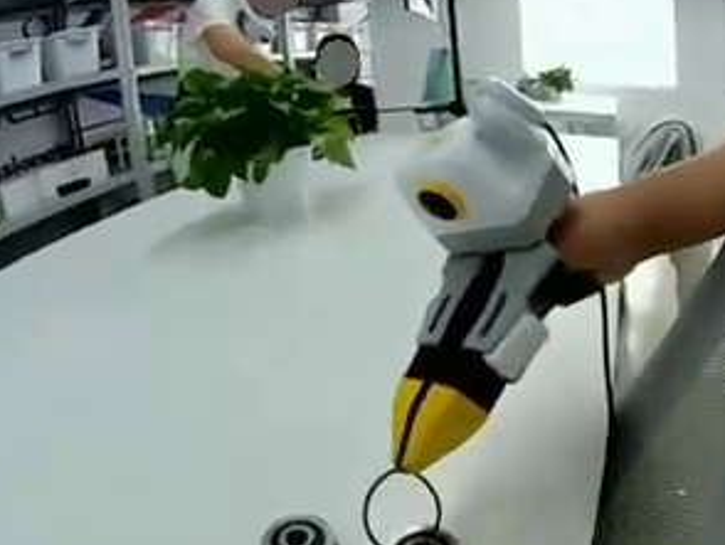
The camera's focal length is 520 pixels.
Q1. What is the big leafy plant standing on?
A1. It is standing on the white table.

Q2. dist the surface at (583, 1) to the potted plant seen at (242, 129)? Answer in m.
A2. About 5.4 metres, straight-line.

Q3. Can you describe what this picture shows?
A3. A hand holds a grey, black and yellow gripper tool gripping a thin black ring over a white table, with a leafy plant, shelves and people in the background.

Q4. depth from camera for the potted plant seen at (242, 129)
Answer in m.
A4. Around 0.9 metres.

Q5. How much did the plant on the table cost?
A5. Can't tell from the photo.

